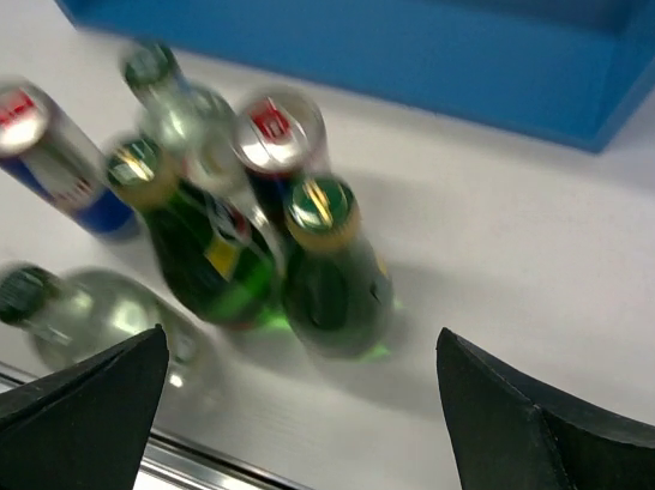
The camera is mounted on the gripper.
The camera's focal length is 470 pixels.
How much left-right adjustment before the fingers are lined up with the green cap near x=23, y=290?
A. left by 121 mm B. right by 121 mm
A
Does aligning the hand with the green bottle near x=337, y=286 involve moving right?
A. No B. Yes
B
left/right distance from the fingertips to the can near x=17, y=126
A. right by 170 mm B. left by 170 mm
B
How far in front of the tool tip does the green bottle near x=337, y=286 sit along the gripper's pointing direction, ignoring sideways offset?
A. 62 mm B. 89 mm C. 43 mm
A
